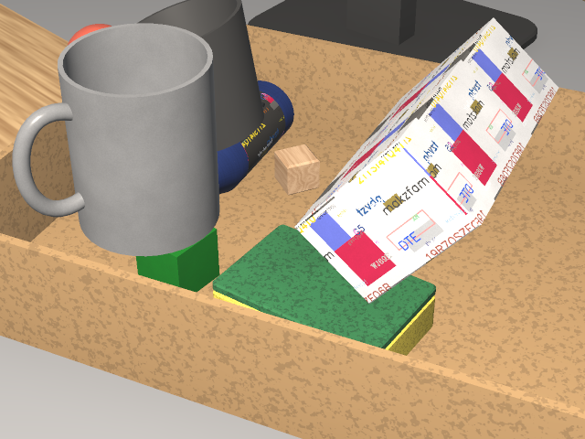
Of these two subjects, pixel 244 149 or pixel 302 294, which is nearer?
pixel 302 294

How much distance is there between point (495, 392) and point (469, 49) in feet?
0.760

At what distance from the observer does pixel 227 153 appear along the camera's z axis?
74.1 centimetres

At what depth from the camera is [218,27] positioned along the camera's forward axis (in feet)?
2.206

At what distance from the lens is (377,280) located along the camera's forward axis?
0.608 m

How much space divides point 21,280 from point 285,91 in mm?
296

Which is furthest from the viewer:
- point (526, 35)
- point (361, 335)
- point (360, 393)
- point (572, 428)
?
point (526, 35)

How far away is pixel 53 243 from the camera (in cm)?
72.3

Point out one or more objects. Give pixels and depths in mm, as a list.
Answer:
- box (430,165): 562 mm

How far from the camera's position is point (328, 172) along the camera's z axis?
0.790 m

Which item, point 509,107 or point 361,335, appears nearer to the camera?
point 361,335

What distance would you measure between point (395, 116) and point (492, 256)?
114mm

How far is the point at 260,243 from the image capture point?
668 millimetres

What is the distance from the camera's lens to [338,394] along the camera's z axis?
0.552 m

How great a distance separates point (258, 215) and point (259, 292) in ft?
0.412

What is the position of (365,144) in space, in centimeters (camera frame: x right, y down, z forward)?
(4.5, -4.7, 68.3)

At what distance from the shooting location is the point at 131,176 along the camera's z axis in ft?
2.024

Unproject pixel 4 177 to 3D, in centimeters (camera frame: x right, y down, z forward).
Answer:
(-17.9, -2.6, 68.1)
